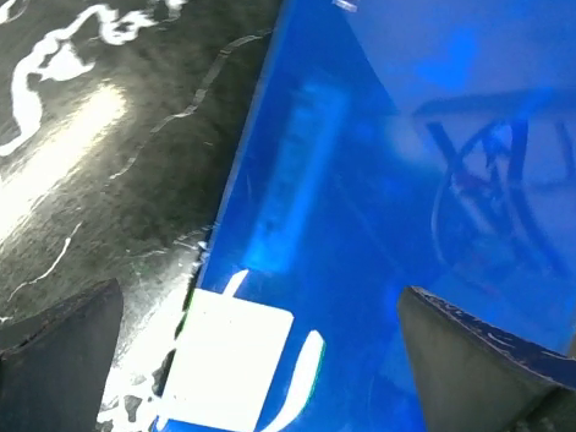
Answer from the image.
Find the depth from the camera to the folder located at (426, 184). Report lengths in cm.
~27.4 centimeters.
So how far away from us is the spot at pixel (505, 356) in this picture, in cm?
~9.2 centimeters.
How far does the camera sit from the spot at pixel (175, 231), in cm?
~24.4 centimeters.
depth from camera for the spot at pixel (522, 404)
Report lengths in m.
~0.081 meters.
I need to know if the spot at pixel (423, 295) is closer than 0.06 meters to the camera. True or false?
False.
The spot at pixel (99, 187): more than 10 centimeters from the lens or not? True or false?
True.
